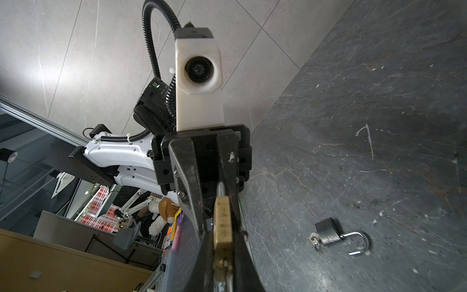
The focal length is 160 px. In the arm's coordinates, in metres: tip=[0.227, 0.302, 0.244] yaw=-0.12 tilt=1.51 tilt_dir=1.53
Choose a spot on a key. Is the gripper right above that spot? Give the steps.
Key: pixel (222, 265)
Where the gripper would land: below the picture
Error right in the picture ≈ 0.008 m
Error up in the picture ≈ -0.018 m, ignoring height (the point only appears above the landing spot because of the viewpoint)
Picture right, in the arm's axes = (cos(yaw), sin(yaw)) = (cos(-0.12), sin(-0.12)) = (0.993, -0.120)
Picture up, in the arm's axes = (-sin(yaw), cos(yaw)) = (0.120, 0.993)
Move = error right · picture right + error up · picture up = 0.008 · (0.993, -0.120) + (-0.018) · (0.120, 0.993) = (0.006, -0.019) m
Target = tip + move = (0.227, 0.302) + (0.006, -0.019) = (0.233, 0.283) m
Length of the move = √(0.006² + (-0.019)²) = 0.01992 m
Lined up (within 0.02 m)? 0.01992 < 0.02, so yes
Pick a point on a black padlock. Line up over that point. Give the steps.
Black padlock: pixel (328, 231)
Where the gripper would land: below the picture
Error right in the picture ≈ -0.009 m
Error up in the picture ≈ 0.093 m
Picture right, in the arm's axes = (cos(yaw), sin(yaw)) = (cos(-0.12), sin(-0.12)) = (0.993, -0.120)
Picture up, in the arm's axes = (-sin(yaw), cos(yaw)) = (0.120, 0.993)
Move = error right · picture right + error up · picture up = -0.009 · (0.993, -0.120) + 0.093 · (0.120, 0.993) = (0.002, 0.093) m
Target = tip + move = (0.227, 0.302) + (0.002, 0.093) = (0.229, 0.395) m
Length of the move = √(0.002² + 0.093²) = 0.093 m
Lined up before the move (within 0.02 m)? 0.093 ≥ 0.02, so no
